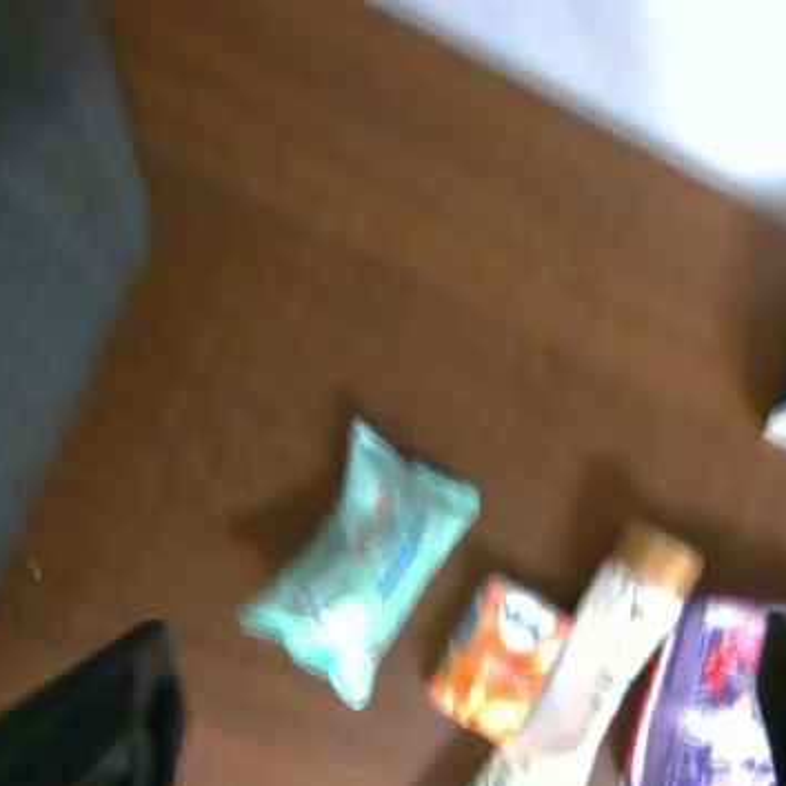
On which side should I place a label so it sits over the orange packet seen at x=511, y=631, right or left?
right
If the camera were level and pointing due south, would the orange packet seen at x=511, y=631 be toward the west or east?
west
